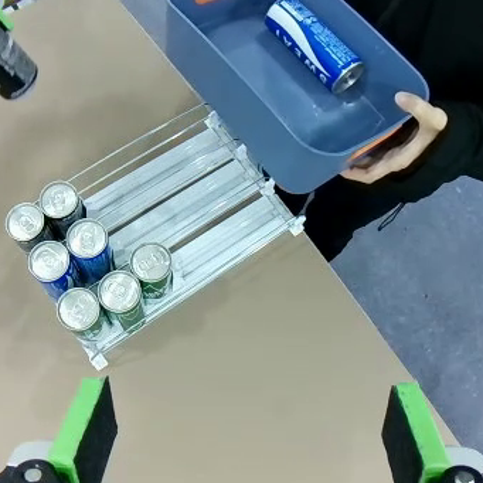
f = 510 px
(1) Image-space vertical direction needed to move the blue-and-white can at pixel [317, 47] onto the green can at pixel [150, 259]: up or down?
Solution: down
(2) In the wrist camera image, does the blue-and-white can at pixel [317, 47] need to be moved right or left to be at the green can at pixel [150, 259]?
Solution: left
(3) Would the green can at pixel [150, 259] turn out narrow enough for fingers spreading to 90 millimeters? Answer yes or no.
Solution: yes
